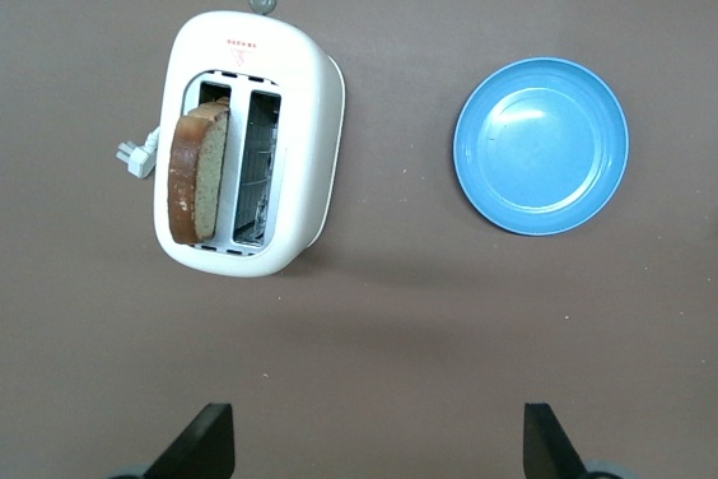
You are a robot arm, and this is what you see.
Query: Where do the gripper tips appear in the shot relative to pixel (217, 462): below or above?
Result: above
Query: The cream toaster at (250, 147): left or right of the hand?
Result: left
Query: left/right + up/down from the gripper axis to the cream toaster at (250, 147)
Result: left: 0.130 m, up: 0.108 m
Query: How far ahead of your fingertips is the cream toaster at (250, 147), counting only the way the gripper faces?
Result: 0.273 m
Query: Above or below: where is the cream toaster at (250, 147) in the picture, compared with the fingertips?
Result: above
